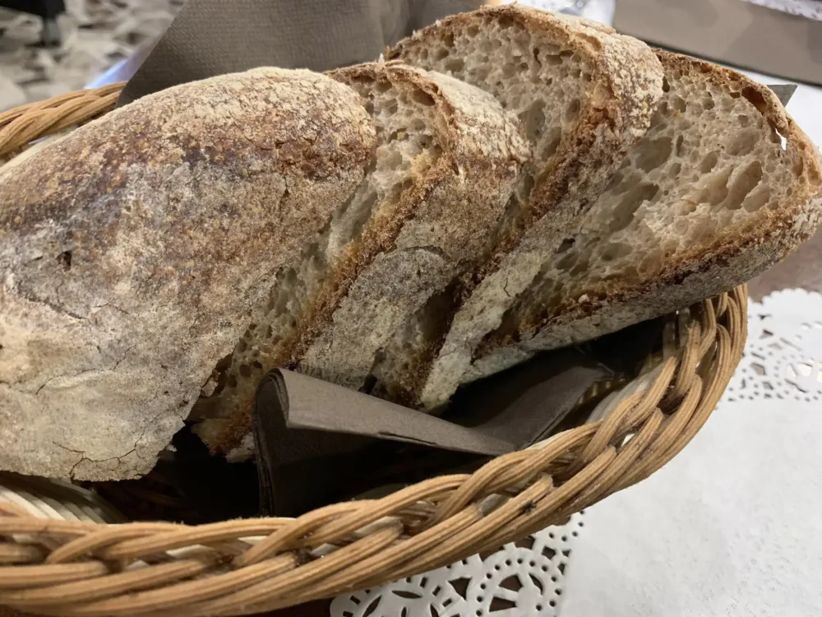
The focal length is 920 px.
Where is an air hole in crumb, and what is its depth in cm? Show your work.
Location: (744, 185)
Opposite edges: (728, 209), (759, 161)
Size in the image = √((759 − 728)² + (209 − 161)²) = 57 px
Actual size ≈ 1.6 cm
Distance = focal length × actual size / size in the image = 920 × 1.6 / 57 = 25.8 cm
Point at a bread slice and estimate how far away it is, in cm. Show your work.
Location: (563, 173)
Opposite edges: (425, 403), (583, 21)
Size in the image = √((583 − 425)² + (403 − 21)²) = 413 px
Actual size ≈ 11.7 cm
Distance = focal length × actual size / size in the image = 920 × 11.7 / 413 = 26.1 cm
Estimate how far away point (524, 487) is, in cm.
21.5
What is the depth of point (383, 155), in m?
0.25
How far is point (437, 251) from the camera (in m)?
0.25
